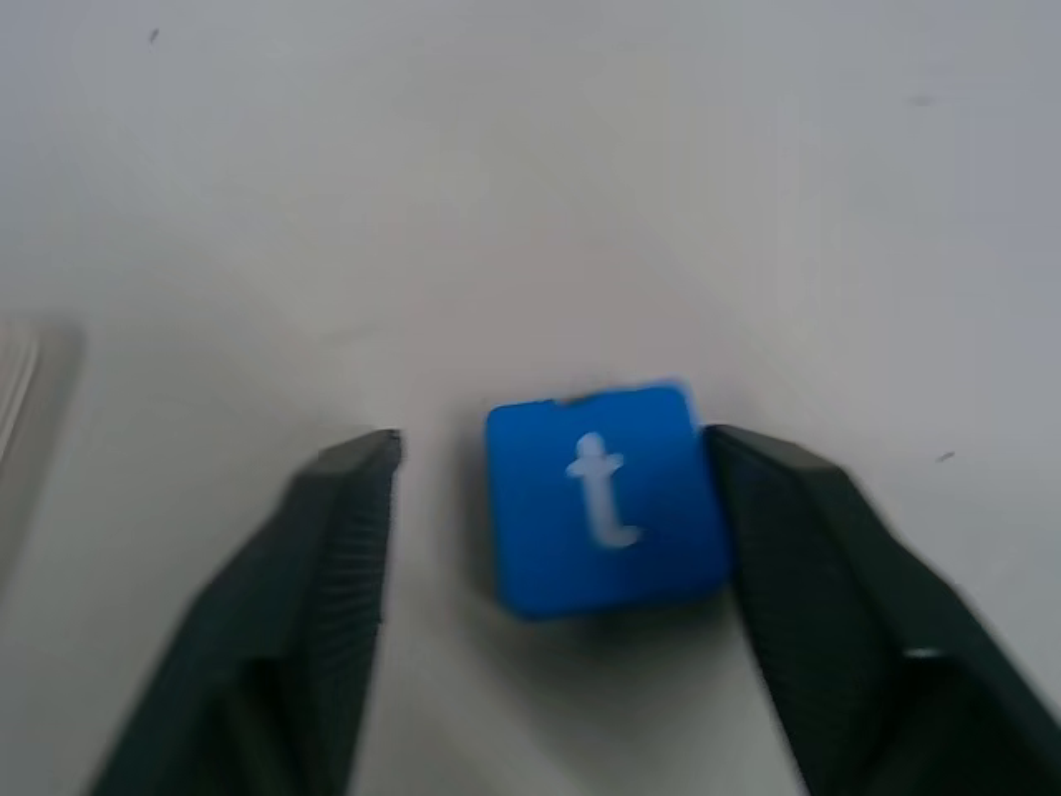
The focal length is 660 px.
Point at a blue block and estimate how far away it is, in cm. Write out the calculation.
Position in the image: (602, 493)
Endpoints: (492, 515), (711, 487)
Apparent size = √((711 - 492)² + (515 - 487)²) = 221 px
Real size ≈ 3.3 cm
Depth = focal length × real size / apparent size = 660 × 3.3 / 221 = 9.9 cm
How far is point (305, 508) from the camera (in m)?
0.072
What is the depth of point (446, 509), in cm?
11.5
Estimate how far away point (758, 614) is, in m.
0.083
